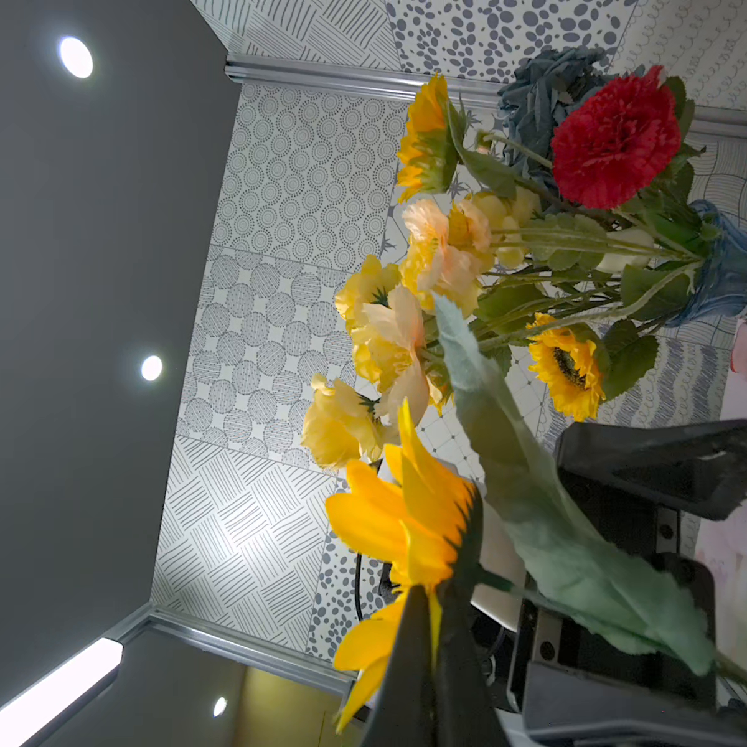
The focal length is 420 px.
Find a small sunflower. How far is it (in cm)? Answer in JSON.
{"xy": [429, 159], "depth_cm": 32.0}
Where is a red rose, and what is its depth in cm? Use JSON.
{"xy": [616, 141], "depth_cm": 22.9}
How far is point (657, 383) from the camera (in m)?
0.705
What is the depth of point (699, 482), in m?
0.162
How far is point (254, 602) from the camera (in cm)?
79.9
